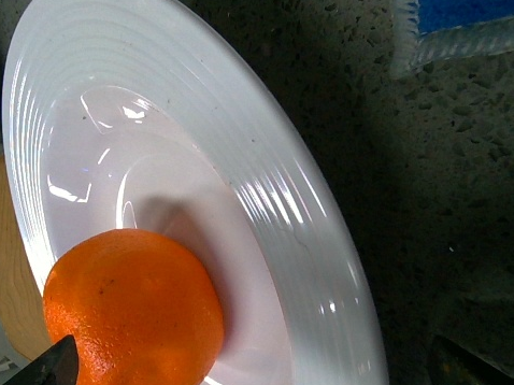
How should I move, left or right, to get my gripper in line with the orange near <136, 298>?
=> left
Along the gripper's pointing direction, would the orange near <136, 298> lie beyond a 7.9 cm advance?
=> no
